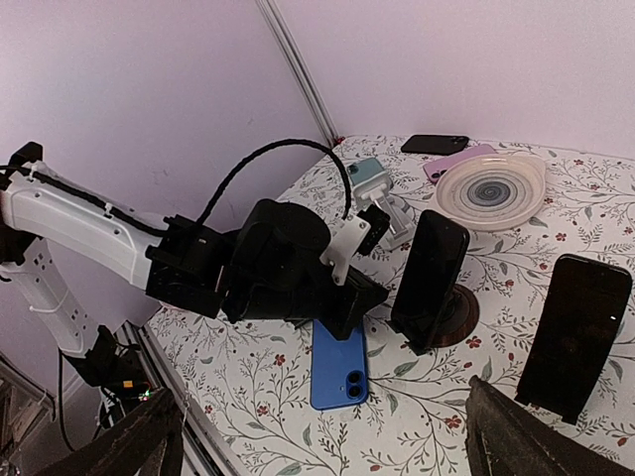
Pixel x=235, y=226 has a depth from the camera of 84 cm.
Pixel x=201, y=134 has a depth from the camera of 72 cm.
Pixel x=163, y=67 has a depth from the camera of 62 cm.
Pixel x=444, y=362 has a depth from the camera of 34 cm.
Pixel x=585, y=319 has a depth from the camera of 21 cm.
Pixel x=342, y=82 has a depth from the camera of 79 cm.
